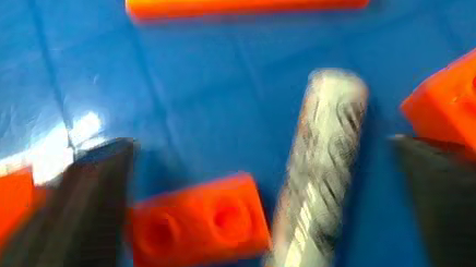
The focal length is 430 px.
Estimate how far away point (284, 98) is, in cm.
11.1
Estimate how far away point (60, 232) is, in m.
0.067
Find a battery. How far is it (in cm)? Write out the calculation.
Location: (319, 183)
Opposite edges: (285, 174), (347, 188)
Size in the image = √((347 − 285)² + (188 − 174)²) = 64 px
Real size ≈ 1.4 cm
Depth = focal length × real size ÷ size in the image = 430 × 1.4 ÷ 64 = 9.4 cm
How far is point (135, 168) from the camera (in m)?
0.109
